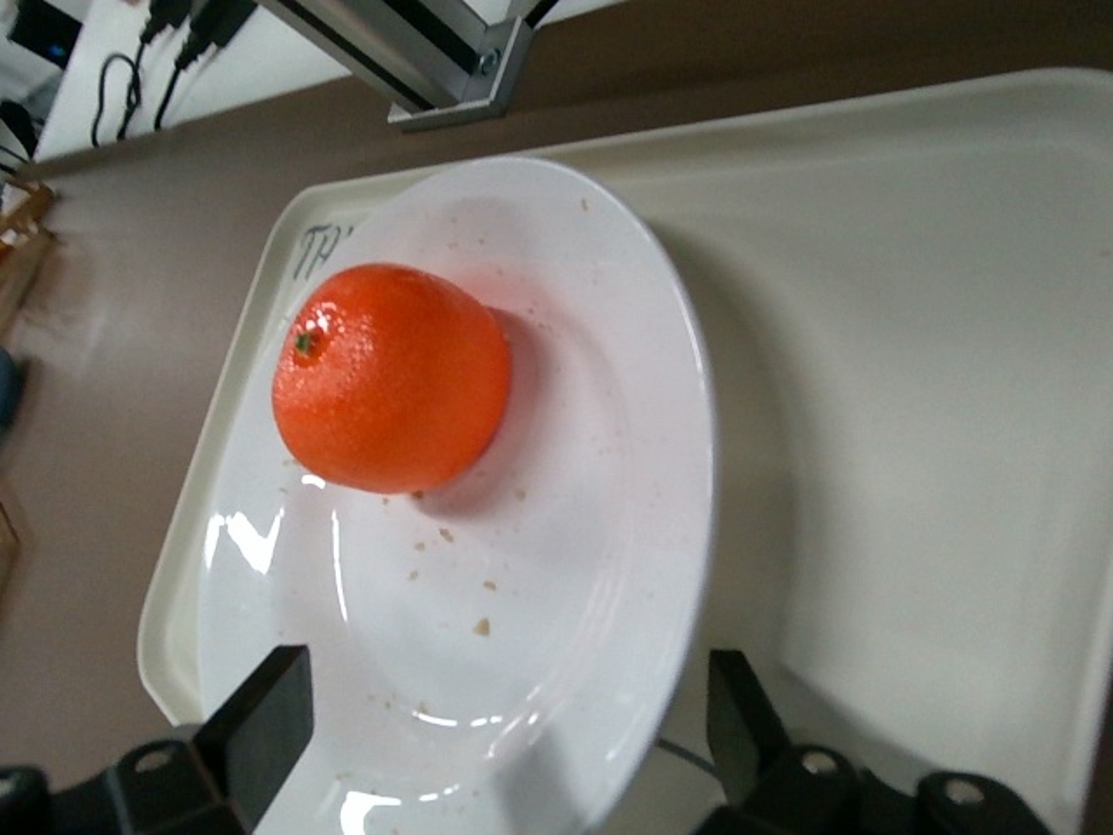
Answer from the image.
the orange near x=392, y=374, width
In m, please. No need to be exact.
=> 0.07 m.
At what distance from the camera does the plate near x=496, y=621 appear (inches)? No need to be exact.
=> 8 in.
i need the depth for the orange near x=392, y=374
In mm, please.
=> 185 mm.
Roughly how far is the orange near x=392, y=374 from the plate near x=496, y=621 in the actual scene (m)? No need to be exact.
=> 0.08 m.
